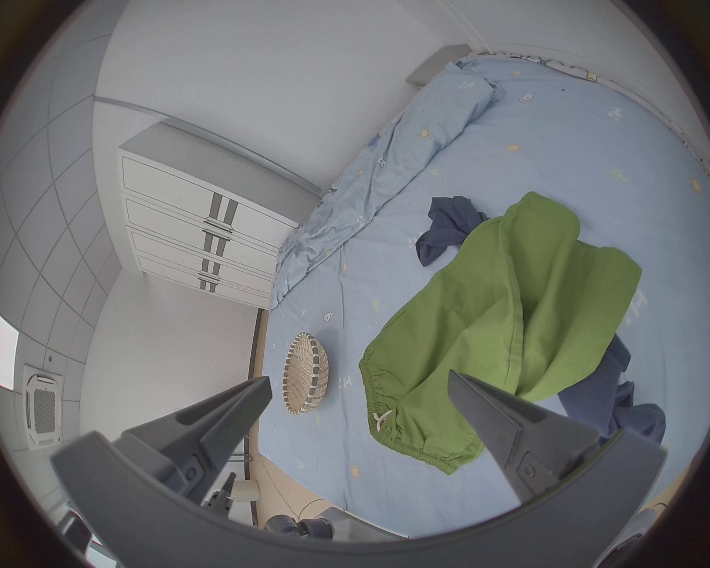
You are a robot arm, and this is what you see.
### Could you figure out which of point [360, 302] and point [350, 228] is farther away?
point [350, 228]

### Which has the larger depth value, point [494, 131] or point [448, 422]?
point [494, 131]

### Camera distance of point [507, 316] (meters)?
0.185

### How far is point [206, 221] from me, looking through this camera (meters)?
1.199

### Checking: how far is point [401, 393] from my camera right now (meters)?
0.339

